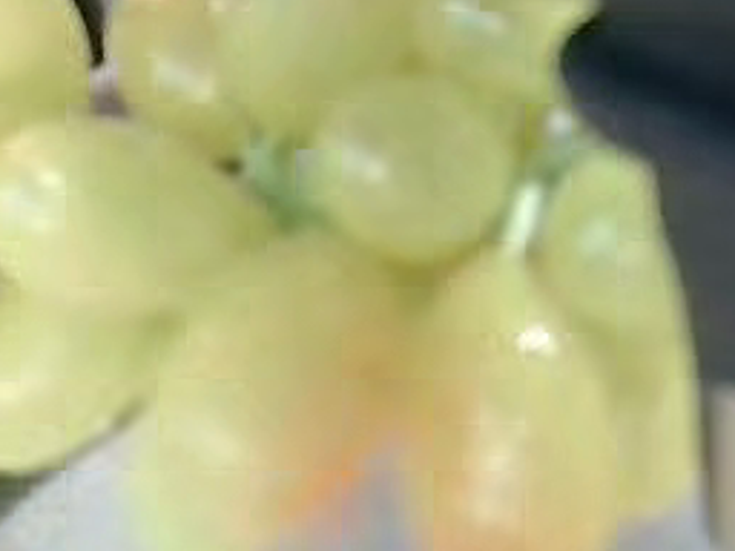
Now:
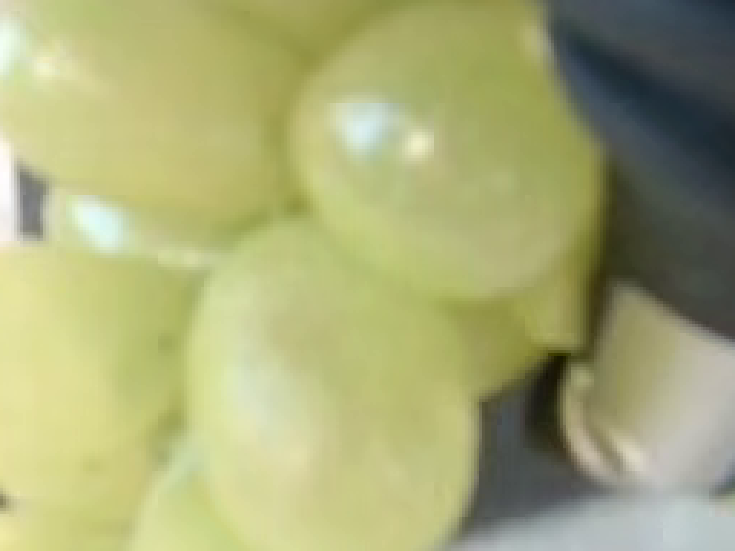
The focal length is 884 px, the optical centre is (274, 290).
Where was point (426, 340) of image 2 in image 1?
moved
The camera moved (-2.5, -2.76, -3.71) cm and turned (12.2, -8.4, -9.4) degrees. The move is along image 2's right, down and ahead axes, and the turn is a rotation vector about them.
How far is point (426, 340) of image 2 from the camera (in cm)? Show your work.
Same point in image 1: it moved, so can't triangulate
Depth: about 7.3 cm
